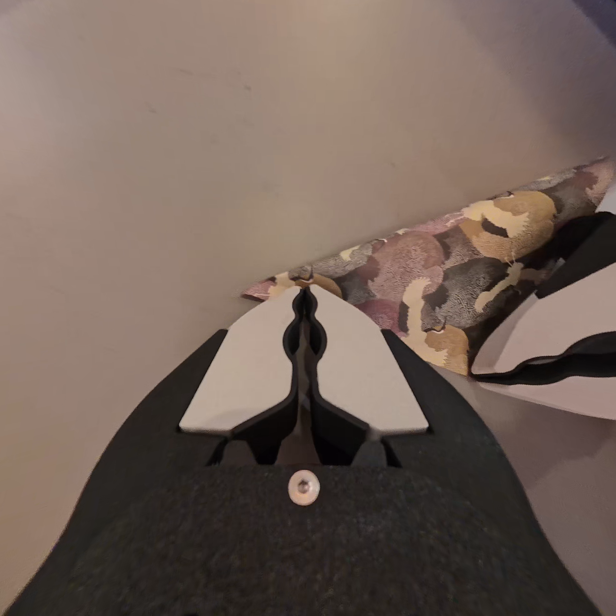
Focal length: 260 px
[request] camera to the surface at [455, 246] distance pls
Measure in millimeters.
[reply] Roughly 133 millimeters from the viewpoint.
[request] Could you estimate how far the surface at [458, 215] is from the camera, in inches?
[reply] I'd estimate 5.3 inches.
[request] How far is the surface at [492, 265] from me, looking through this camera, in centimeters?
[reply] It's roughly 13.6 centimeters from the lens.
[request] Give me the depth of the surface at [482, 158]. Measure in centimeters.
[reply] It's 16.8 centimeters away.
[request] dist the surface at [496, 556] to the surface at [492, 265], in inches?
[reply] Close to 5.2 inches.
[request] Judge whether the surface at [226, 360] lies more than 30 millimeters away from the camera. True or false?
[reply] True.
